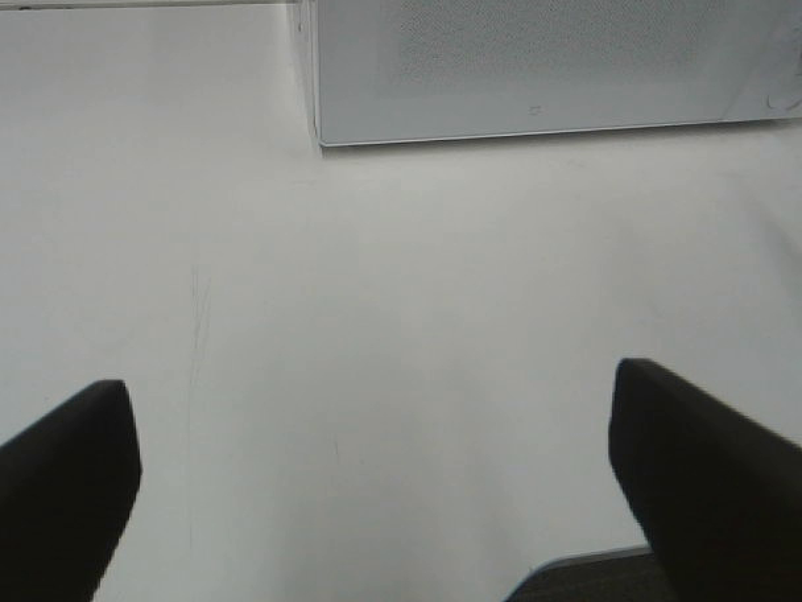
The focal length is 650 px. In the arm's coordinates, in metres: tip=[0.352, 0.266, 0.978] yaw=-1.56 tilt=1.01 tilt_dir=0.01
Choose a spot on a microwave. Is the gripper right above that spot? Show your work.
Microwave: at (413, 53)
Spot straight below the gripper: below the picture
Gap right in the picture ≈ 0.031 m
Gap up in the picture ≈ 0.351 m
Picture right, in the arm's axes = (cos(yaw), sin(yaw)) = (cos(-1.56), sin(-1.56)) = (0.011, -1.000)
Picture up, in the arm's axes = (-sin(yaw), cos(yaw)) = (1.000, 0.011)
Move = gap right · picture right + gap up · picture up = 0.031 · (0.011, -1.000) + 0.351 · (1.000, 0.011) = (0.351, -0.027) m
Goal = tip + move = (0.352, 0.266) + (0.351, -0.027) = (0.703, 0.239) m
Length of the move = √(0.351² + (-0.027)²) = 0.352 m
Lined up (within 0.02 m)? 0.352 ≥ 0.02, so no
